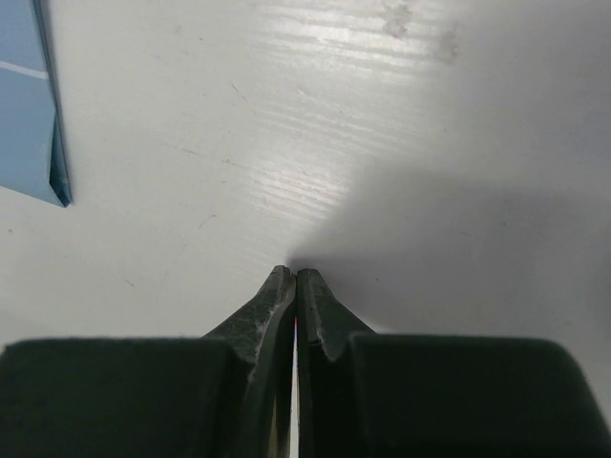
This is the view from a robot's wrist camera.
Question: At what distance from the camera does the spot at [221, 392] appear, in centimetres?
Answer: approx. 3.3 cm

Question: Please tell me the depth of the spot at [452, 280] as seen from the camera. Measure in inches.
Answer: approx. 5.1 in

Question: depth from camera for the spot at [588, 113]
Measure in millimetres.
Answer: approx. 98 mm

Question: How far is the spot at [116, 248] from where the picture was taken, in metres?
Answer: approx. 0.189 m

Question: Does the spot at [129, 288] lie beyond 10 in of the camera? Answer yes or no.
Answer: no

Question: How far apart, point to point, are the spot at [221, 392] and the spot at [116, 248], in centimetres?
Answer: approx. 17.9 cm

